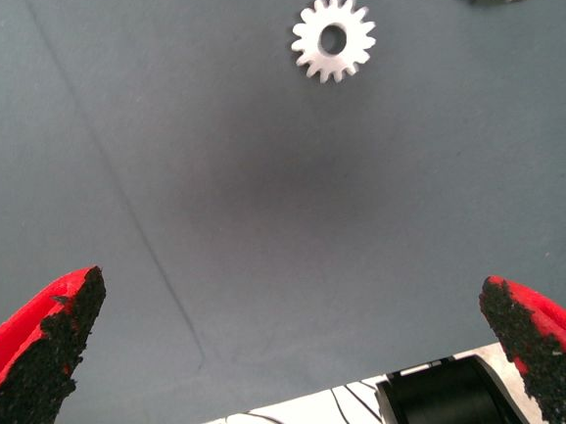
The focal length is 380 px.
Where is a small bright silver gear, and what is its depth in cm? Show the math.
Position in the image: (332, 13)
Edges: (301, 65), (367, 9)
Span in pixels = √((367 − 301)² + (65 − 9)²) = 87 px
True span ≈ 4.4 cm
Depth = focal length × true span / span in pixels = 380 × 4.4 / 87 = 19.2 cm
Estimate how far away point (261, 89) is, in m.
0.234
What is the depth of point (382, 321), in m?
0.315
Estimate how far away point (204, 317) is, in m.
0.299
